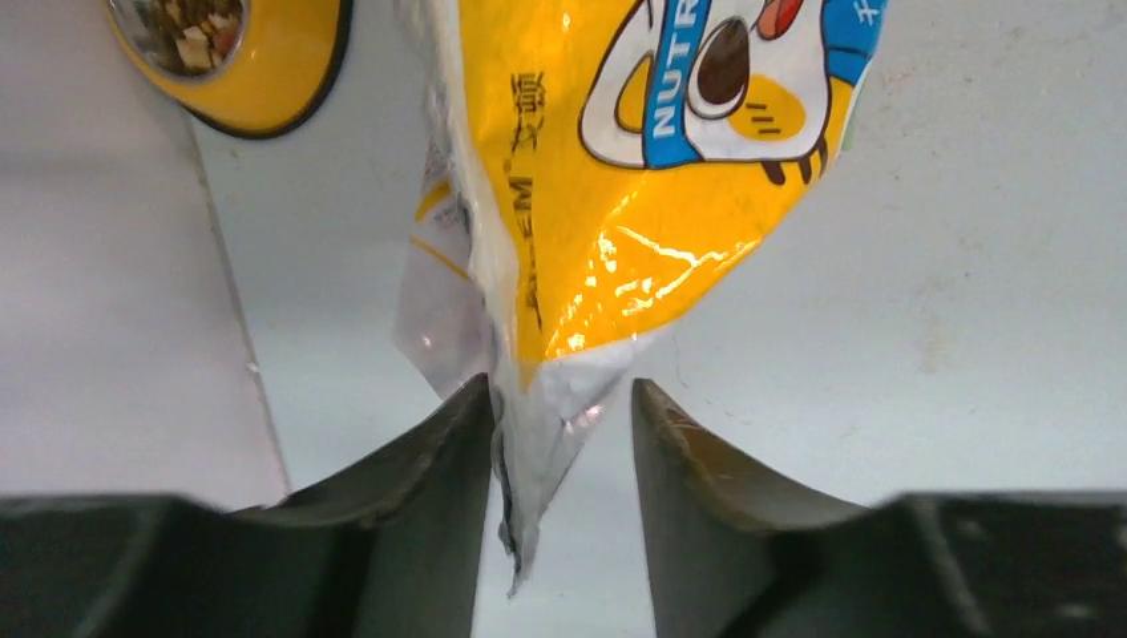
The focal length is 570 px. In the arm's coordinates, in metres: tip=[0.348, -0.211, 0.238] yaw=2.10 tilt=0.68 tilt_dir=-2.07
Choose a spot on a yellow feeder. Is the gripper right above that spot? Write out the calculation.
Yellow feeder: pixel (245, 56)
Going straight down, the gripper lands at: (705, 243)
Gap right in the picture ≈ -0.302 m
Gap up in the picture ≈ 0.115 m
Picture right, in the arm's axes = (cos(yaw), sin(yaw)) = (cos(2.10), sin(2.10)) = (-0.505, 0.863)
Picture up, in the arm's axes = (-sin(yaw), cos(yaw)) = (-0.863, -0.505)
Move = gap right × picture right + gap up × picture up = -0.302 × (-0.505, 0.863) + 0.115 × (-0.863, -0.505) = (0.053, -0.319) m
New position = tip + move = (0.348, -0.211) + (0.053, -0.319) = (0.401, -0.530) m
Distance to move = √(0.053² + (-0.319)²) = 0.323 m
Lined up (within 0.02 m)? 0.323 ≥ 0.02, so no
